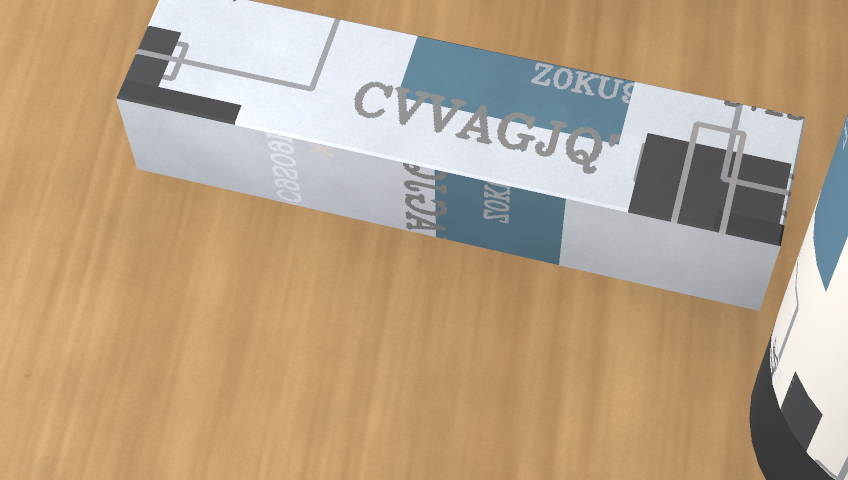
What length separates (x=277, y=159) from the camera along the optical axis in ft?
1.748

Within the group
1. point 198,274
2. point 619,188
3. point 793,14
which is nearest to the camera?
point 619,188

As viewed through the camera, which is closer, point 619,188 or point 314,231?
point 619,188

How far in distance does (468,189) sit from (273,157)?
0.063m

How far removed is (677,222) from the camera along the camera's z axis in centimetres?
50.2

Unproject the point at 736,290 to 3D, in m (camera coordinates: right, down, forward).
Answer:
(0.096, 0.015, 0.526)

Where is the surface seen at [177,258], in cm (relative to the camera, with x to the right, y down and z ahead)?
(-7.8, 0.6, 54.6)

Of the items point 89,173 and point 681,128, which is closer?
point 681,128

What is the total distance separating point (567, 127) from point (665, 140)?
0.030 m

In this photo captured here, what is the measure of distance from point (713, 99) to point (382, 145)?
0.102 metres

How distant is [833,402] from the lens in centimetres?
43.6

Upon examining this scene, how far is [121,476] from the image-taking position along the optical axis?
0.510 meters

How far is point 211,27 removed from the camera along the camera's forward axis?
1.770 ft

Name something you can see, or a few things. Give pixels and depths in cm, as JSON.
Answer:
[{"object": "box", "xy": [465, 145], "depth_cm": 51.6}]

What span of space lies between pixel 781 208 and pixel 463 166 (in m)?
0.094

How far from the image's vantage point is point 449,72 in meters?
0.529

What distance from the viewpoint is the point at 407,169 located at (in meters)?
0.517

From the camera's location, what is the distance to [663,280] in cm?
53.2
